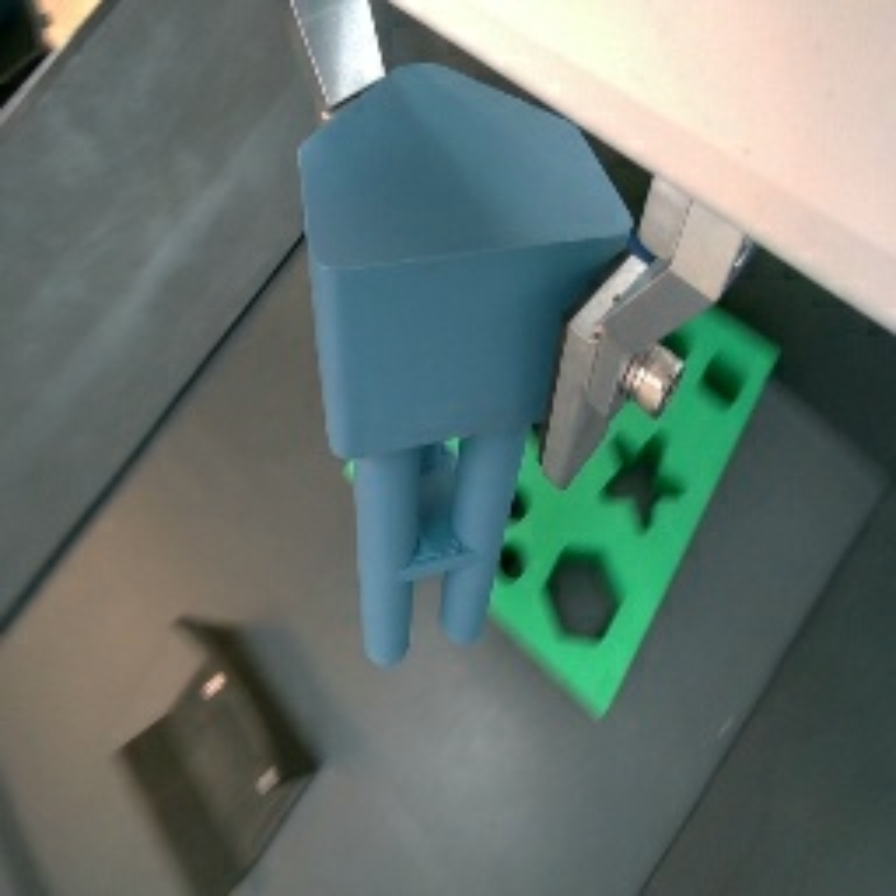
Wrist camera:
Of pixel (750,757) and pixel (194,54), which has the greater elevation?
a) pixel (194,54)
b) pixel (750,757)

a

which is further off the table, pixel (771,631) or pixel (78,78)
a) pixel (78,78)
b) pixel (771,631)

a

